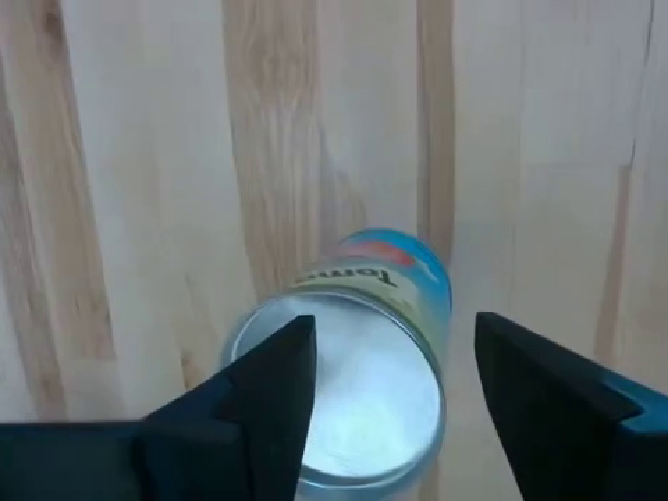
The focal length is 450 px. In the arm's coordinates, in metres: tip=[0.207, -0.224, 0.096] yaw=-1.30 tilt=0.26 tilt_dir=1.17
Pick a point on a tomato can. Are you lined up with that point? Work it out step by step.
Tomato can: at (355, 368)
Where the gripper would land: (398, 319)
Gap right in the picture ≈ -0.011 m
Gap up in the picture ≈ -0.013 m
Picture right, in the arm's axes = (cos(yaw), sin(yaw)) = (cos(-1.30), sin(-1.30)) = (0.267, -0.964)
Picture up, in the arm's axes = (-sin(yaw), cos(yaw)) = (0.964, 0.267)
Move = gap right · picture right + gap up · picture up = -0.011 · (0.267, -0.964) + (-0.013) · (0.964, 0.267) = (-0.015, 0.007) m
Target = tip + move = (0.207, -0.224) + (-0.015, 0.007) = (0.192, -0.217) m
Distance to move = √((-0.015)² + 0.007²) = 0.017 m
Lined up (within 0.02 m)? 0.017 < 0.02, so yes
